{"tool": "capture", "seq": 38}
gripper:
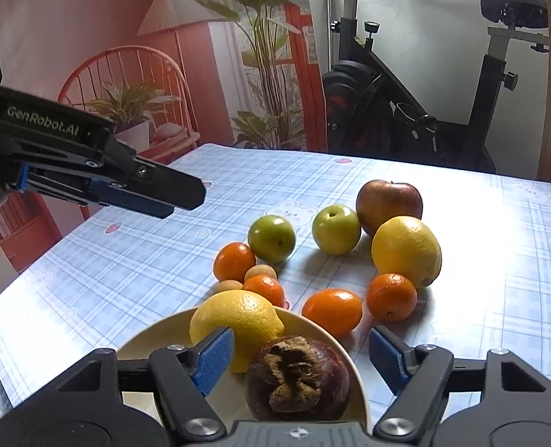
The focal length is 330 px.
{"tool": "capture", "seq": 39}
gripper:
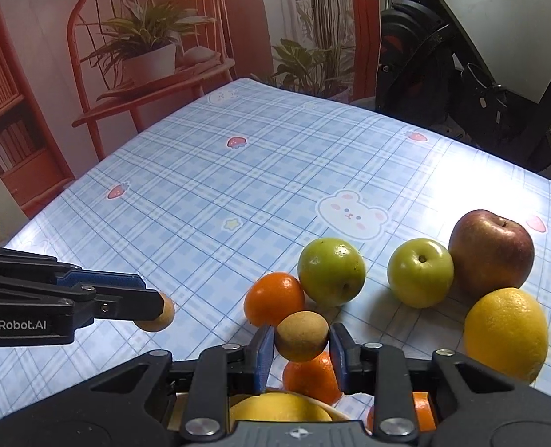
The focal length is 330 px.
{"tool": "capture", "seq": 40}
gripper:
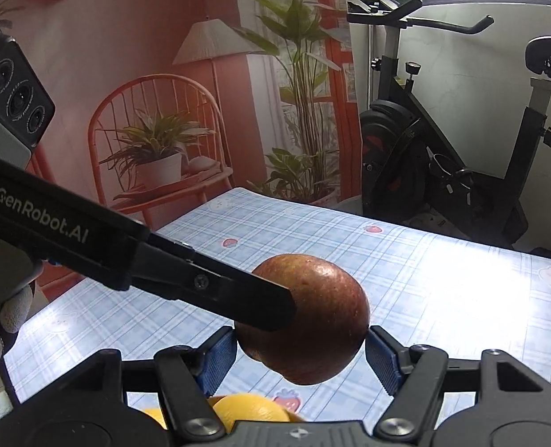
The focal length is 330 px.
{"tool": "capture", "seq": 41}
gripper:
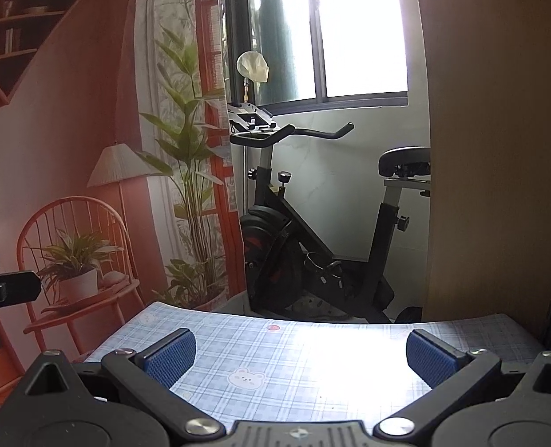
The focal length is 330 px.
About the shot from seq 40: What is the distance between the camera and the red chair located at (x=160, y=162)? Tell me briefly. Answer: Depth: 94.5 centimeters.
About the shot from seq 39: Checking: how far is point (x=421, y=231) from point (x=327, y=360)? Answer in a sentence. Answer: I get 15.8 centimeters.
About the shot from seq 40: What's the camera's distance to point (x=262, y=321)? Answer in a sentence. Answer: I'd estimate 12.3 centimeters.
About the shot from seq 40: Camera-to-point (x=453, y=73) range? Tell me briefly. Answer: Close to 110.9 centimeters.
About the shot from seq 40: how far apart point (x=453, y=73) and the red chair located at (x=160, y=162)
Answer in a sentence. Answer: I'd say 114.5 centimeters.
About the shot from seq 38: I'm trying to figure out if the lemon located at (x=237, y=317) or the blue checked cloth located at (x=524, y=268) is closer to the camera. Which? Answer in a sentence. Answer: It looks like the lemon is nearer.
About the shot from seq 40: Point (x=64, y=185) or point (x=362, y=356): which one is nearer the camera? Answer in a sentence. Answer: Point (x=362, y=356) is in front.
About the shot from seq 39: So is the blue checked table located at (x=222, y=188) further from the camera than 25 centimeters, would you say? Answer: Yes
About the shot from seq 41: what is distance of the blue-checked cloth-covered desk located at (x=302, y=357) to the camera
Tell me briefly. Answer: About 58.3 centimeters.
